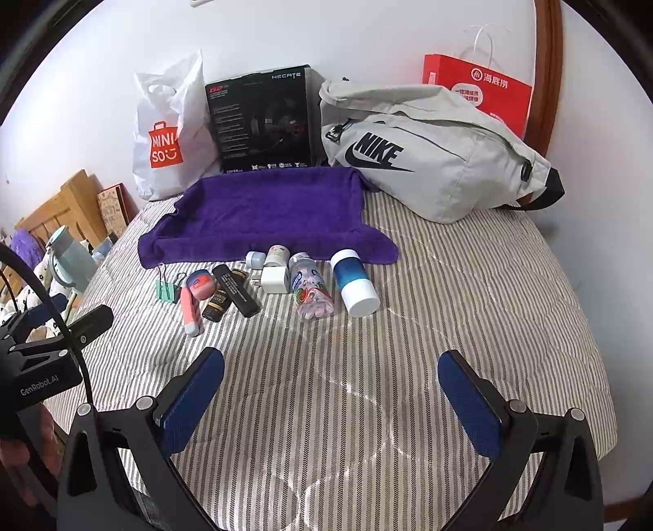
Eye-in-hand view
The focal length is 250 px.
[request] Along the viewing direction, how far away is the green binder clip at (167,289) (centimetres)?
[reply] Estimated at 29.2 centimetres.
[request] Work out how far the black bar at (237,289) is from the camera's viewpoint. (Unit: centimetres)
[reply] Depth: 28.5 centimetres.
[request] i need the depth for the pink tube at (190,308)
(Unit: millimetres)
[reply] About 276 millimetres from the camera.
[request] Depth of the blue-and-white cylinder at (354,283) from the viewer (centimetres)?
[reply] 26.2 centimetres from the camera.
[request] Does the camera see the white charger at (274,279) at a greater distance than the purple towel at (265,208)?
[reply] Nope.
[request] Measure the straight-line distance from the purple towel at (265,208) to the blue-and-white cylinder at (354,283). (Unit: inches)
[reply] Straight line: 9.5 inches.
